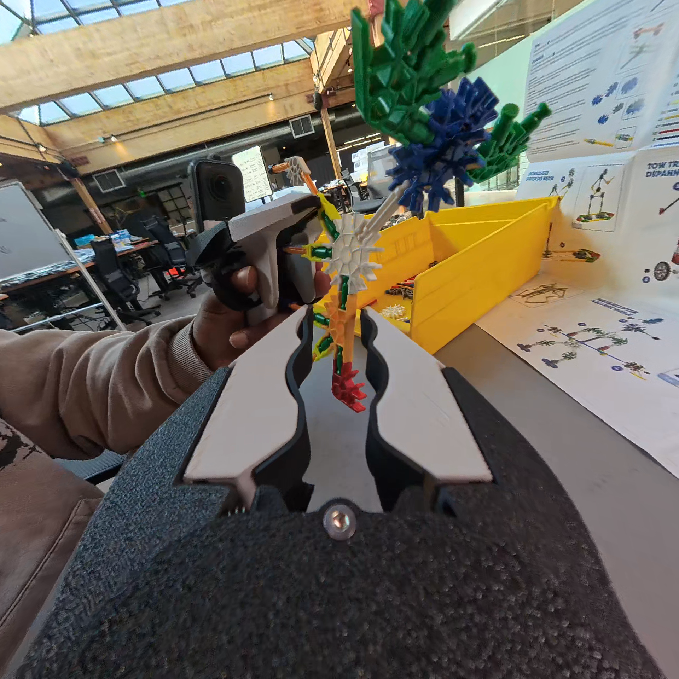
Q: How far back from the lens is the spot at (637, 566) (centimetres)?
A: 13.6 centimetres
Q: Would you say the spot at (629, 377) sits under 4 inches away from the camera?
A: no
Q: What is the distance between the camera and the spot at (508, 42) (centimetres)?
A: 399.2 centimetres
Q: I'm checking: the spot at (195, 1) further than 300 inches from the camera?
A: no
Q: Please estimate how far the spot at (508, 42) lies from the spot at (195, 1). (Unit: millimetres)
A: 4335 millimetres
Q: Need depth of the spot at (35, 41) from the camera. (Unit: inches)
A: 145.8 inches
